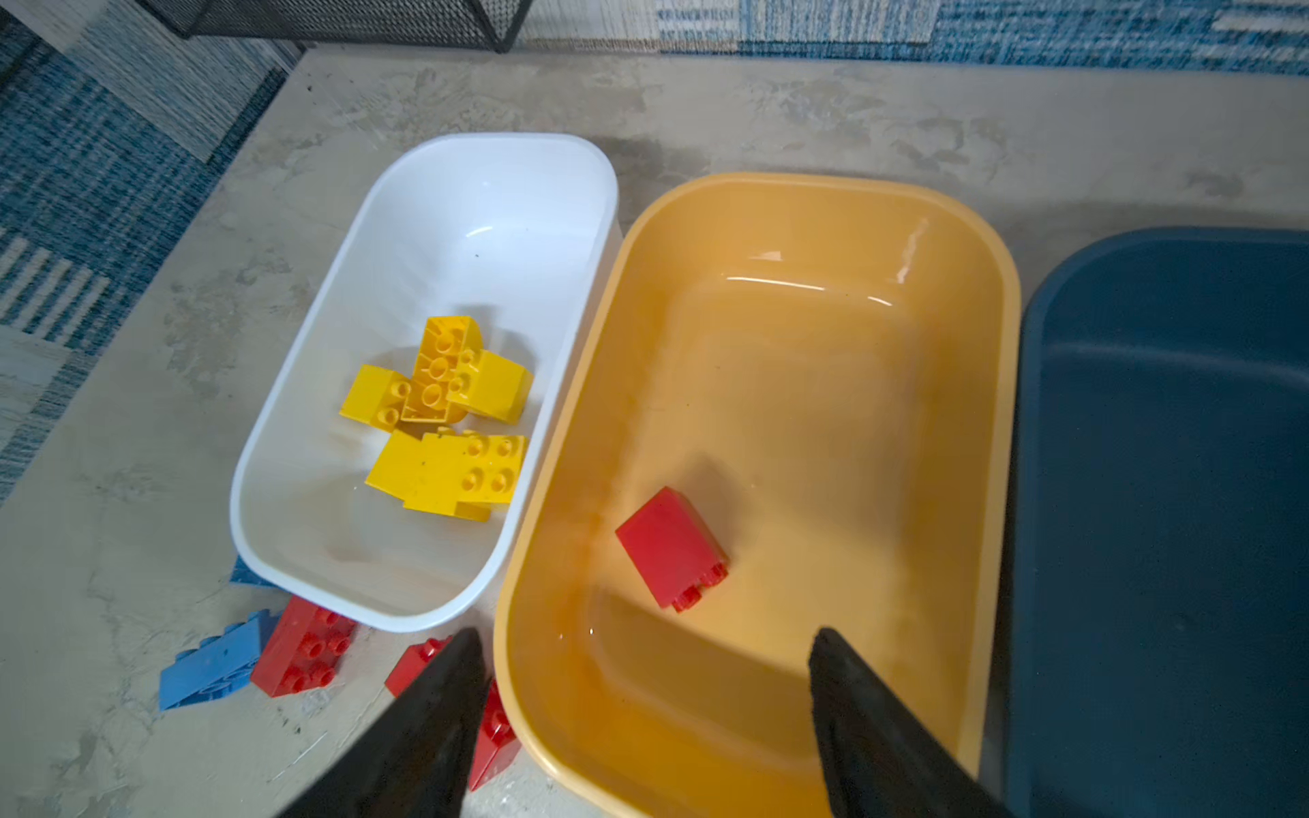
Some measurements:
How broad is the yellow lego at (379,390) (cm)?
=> 3 cm
